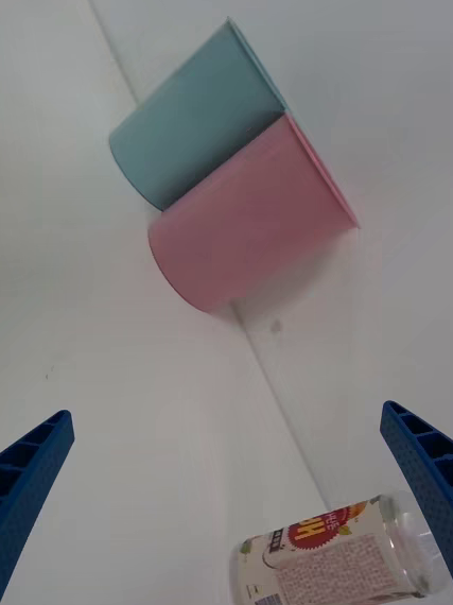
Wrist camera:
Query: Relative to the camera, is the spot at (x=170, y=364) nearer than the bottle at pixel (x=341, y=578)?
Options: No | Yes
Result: No
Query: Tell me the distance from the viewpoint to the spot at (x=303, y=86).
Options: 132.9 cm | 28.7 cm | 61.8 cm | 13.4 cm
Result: 61.8 cm
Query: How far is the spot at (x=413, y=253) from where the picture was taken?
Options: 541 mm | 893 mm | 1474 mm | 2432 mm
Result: 541 mm
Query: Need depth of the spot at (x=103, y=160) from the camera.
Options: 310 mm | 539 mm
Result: 539 mm
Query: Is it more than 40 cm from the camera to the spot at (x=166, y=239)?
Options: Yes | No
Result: Yes
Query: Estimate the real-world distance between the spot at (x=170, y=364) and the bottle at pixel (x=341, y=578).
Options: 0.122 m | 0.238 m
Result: 0.238 m
